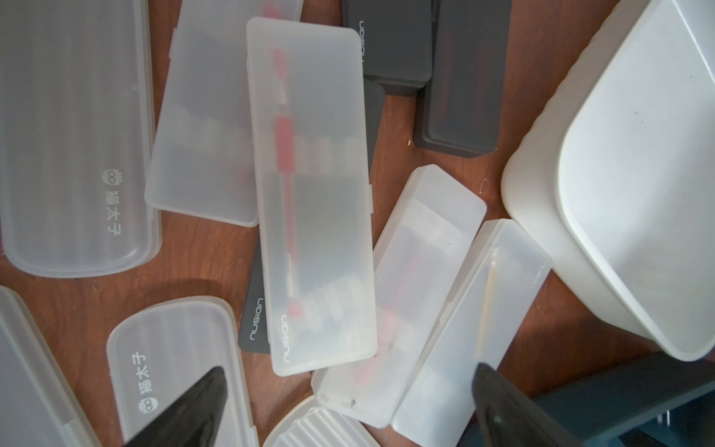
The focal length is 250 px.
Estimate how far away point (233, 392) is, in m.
0.181
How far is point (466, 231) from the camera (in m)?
0.222
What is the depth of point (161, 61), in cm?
17.2
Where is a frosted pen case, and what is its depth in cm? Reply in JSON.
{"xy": [313, 202], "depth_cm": 16.1}
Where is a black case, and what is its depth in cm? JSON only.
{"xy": [254, 321], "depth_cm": 17.2}
